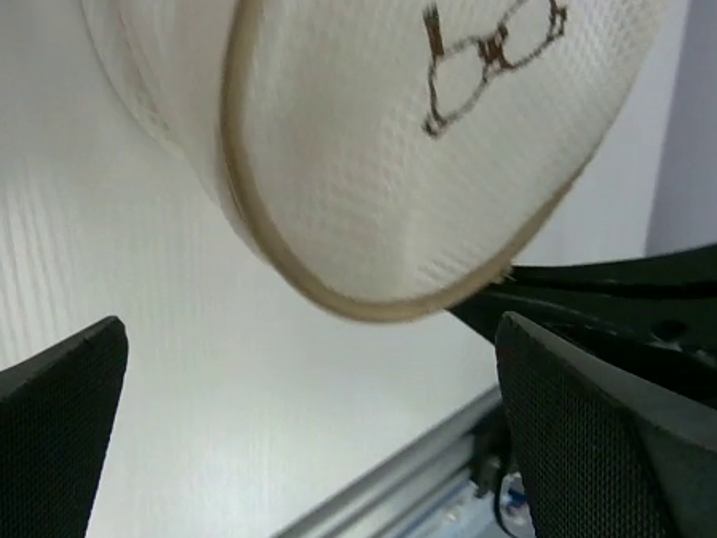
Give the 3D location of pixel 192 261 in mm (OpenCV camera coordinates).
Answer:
(-69, -3, 255)

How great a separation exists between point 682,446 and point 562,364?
36 millimetres

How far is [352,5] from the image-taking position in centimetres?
12.6

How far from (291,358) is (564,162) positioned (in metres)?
0.167

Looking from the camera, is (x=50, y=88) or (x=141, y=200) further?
(x=141, y=200)

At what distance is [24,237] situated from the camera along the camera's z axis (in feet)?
0.656

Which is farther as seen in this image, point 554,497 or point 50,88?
point 50,88

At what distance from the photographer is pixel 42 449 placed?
101 mm

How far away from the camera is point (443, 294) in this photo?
0.202 metres

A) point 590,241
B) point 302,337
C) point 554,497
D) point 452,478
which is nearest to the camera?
point 554,497

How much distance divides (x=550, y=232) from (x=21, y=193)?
1.334ft

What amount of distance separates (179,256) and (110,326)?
0.116m

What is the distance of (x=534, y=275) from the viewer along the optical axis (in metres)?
0.230

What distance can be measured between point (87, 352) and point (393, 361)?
11.08 inches

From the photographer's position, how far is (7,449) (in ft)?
0.295

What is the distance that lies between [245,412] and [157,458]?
0.049 meters

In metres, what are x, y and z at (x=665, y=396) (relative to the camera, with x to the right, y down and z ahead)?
(0.047, 0.020, 0.101)

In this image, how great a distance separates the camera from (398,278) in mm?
182

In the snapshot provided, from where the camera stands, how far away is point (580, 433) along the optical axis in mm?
106

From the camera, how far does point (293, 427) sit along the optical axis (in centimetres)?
33.2

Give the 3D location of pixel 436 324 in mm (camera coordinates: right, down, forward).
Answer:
(50, 36, 415)

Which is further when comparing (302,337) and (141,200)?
(302,337)

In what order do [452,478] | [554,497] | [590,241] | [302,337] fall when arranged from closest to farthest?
[554,497]
[302,337]
[452,478]
[590,241]
